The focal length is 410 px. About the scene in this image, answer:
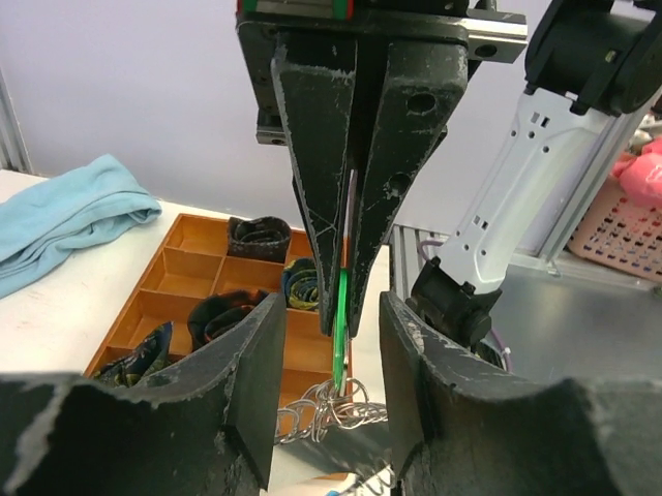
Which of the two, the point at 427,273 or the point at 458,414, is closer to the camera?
the point at 458,414

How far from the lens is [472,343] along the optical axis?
441 mm

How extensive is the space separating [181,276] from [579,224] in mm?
704

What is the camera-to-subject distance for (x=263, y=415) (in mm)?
98

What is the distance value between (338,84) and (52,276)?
57.2 centimetres

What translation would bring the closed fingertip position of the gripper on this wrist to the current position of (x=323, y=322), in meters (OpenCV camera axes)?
(-0.004, 0.013, 0.023)

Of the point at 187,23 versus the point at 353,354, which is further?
the point at 187,23

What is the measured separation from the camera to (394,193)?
137 mm

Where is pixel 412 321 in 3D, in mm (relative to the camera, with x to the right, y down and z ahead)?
(20, 20, 110)

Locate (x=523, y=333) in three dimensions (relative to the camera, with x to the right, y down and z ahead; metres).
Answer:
(0.277, 0.128, 0.596)

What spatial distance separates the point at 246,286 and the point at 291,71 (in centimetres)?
47.2

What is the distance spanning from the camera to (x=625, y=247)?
74.4 cm

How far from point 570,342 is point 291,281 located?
1.405ft

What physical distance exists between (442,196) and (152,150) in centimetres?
53.3

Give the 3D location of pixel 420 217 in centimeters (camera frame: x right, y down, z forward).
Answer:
(15.8, -5.7, 76.7)

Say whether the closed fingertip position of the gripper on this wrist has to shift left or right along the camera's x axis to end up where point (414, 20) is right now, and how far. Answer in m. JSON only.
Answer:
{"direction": "right", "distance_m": 0.022}

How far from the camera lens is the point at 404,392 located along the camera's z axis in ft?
0.30

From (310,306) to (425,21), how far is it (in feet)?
1.33

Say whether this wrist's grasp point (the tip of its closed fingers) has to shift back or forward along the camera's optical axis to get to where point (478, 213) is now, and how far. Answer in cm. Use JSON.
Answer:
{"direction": "forward", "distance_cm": 24.7}

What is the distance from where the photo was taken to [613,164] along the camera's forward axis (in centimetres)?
65.2

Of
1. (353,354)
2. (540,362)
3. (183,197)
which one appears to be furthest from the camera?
(183,197)

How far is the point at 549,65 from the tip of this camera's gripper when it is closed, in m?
0.30

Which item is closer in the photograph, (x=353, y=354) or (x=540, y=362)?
(x=353, y=354)

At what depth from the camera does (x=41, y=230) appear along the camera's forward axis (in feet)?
1.73

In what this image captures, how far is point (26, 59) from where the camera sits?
651 millimetres

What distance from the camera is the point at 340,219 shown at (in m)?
0.14

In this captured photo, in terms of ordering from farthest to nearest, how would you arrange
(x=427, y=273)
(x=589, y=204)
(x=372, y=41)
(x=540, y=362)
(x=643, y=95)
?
(x=589, y=204), (x=540, y=362), (x=427, y=273), (x=643, y=95), (x=372, y=41)
